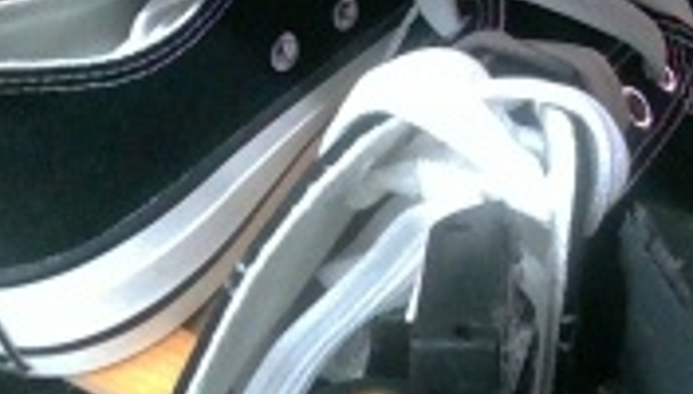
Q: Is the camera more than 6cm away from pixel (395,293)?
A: yes
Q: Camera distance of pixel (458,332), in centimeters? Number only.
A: 7.8
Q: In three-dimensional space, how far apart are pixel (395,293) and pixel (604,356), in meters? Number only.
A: 0.033
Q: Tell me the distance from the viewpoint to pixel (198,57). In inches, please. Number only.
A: 7.2
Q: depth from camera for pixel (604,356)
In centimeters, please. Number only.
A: 10.2
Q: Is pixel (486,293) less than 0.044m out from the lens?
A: no
